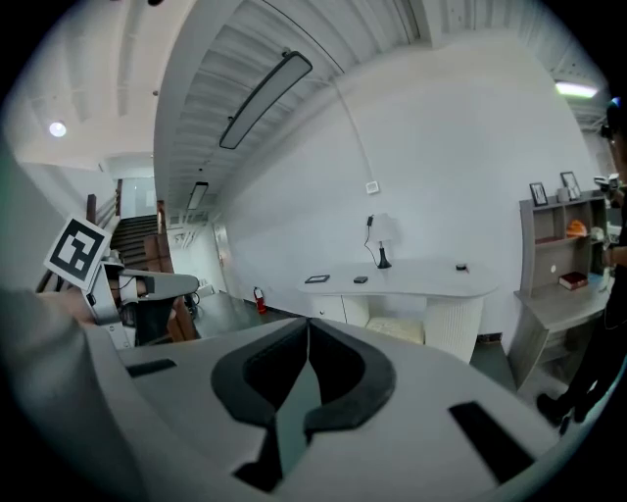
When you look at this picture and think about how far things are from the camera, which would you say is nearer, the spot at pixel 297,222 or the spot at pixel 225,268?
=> the spot at pixel 297,222
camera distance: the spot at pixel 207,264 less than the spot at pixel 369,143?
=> no
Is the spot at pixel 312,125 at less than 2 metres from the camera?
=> yes
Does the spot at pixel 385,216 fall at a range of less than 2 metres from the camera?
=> yes
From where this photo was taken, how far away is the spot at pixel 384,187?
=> 1.01 metres
